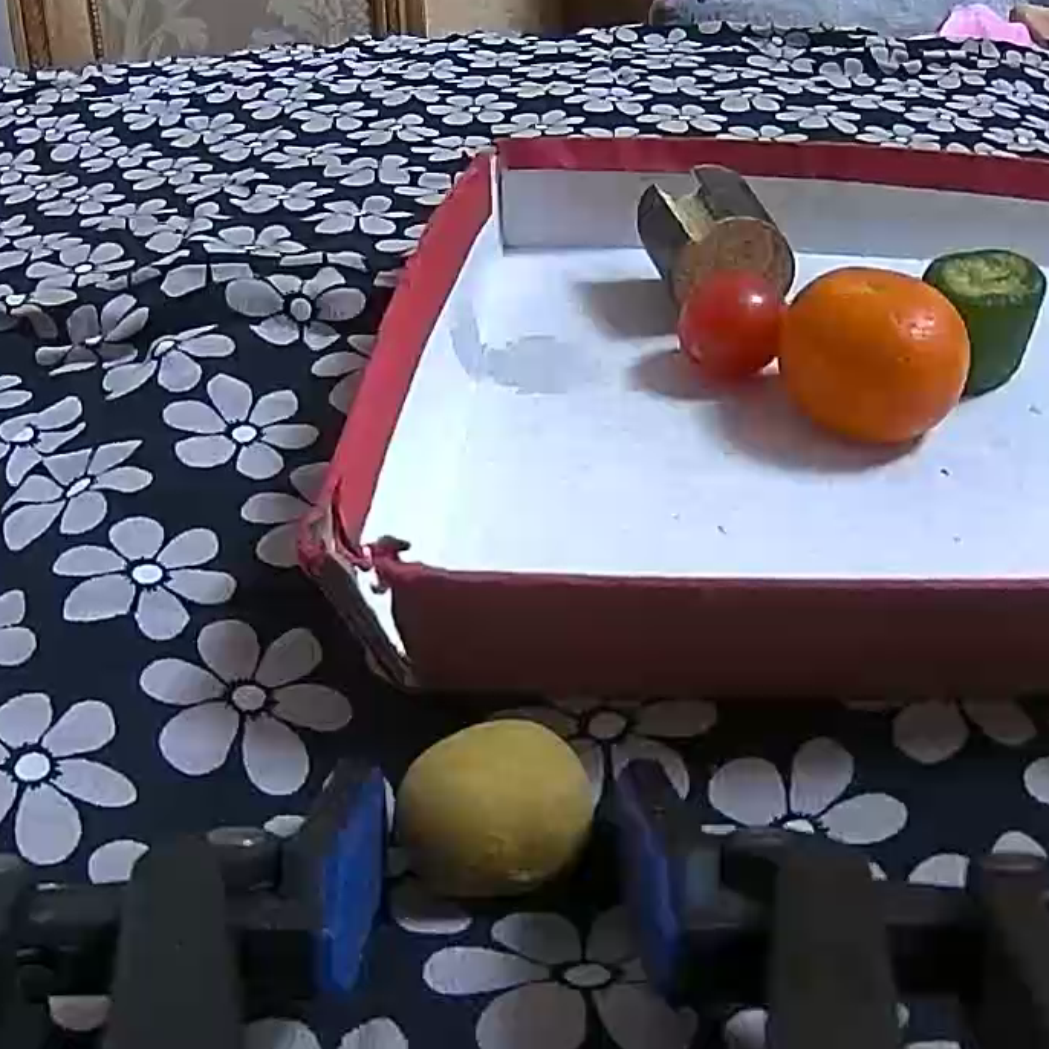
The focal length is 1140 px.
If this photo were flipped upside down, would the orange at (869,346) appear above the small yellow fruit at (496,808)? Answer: no
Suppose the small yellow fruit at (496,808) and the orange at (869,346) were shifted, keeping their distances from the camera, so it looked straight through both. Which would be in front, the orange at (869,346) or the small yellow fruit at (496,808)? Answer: the small yellow fruit
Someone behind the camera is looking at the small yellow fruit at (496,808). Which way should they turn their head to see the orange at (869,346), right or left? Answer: right
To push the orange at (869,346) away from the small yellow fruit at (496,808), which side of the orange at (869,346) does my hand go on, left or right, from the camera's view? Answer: left
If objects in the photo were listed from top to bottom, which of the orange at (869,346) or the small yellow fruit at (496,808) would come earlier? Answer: the orange
